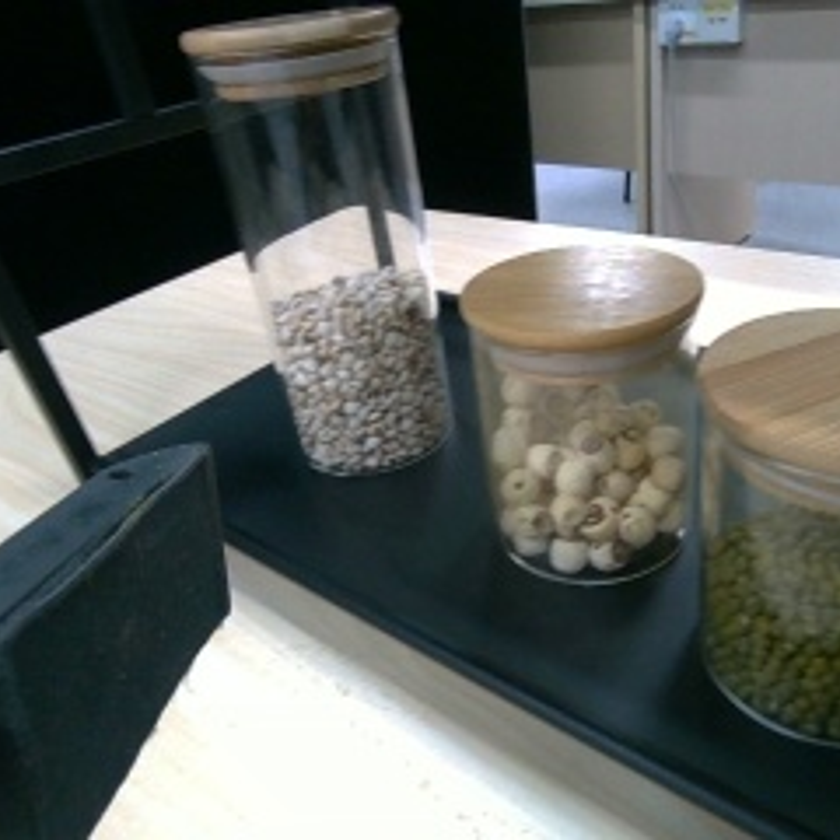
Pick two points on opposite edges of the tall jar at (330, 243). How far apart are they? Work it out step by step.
Real size ≈ 7.0 cm
Endpoints: (245, 256), (425, 230)
Size in the image = √((425 - 245)² + (256 - 230)²) = 182 px
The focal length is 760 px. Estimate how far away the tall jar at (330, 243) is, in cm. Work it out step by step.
Depth = focal length × real size / size in the image = 760 × 7.0 / 182 = 29.2 cm
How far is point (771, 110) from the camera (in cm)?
165.5
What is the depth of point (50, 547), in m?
0.07
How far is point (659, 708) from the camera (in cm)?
21.5
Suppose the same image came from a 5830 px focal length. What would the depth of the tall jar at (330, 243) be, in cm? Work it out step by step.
Depth = focal length × real size / size in the image = 5830 × 7.0 / 182 = 224.2 cm
